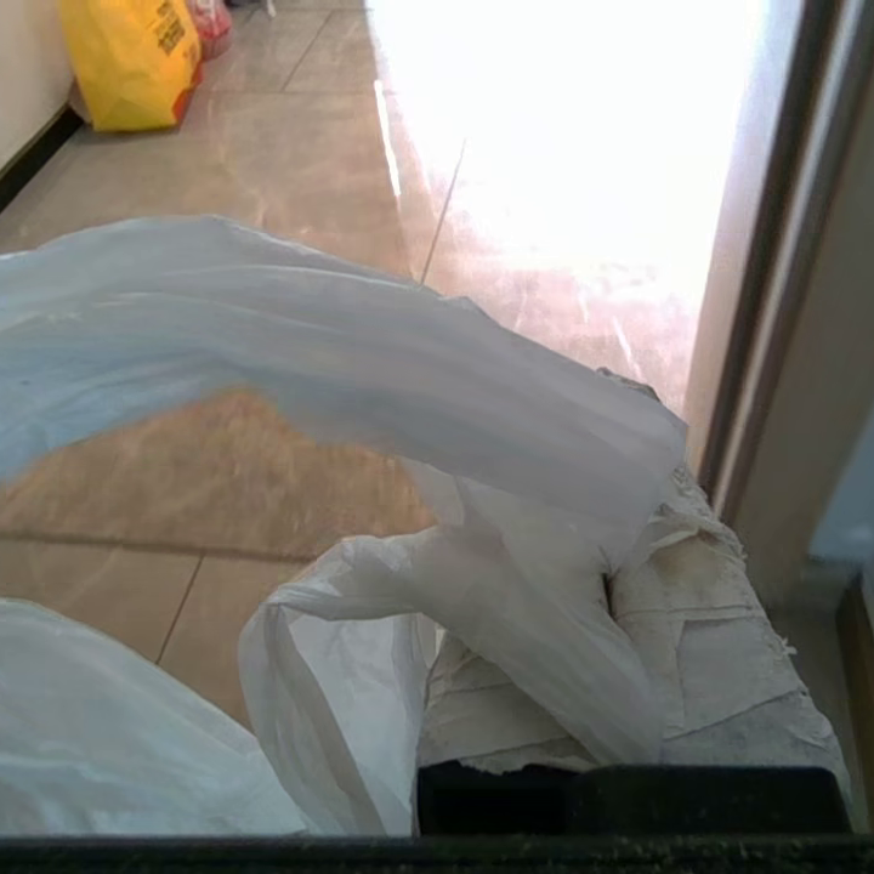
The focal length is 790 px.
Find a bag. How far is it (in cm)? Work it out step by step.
Location: (130, 38)
Edge pixels: (73, 65), (199, 65)
Size in pixels = 199 − 73 = 126 px
True size ≈ 23.0 cm
Depth = focal length × true size / size in pixels = 790 × 23.0 / 126 = 144.2 cm
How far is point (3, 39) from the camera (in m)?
1.357
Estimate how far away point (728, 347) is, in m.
0.652
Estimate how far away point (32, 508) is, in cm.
92.7
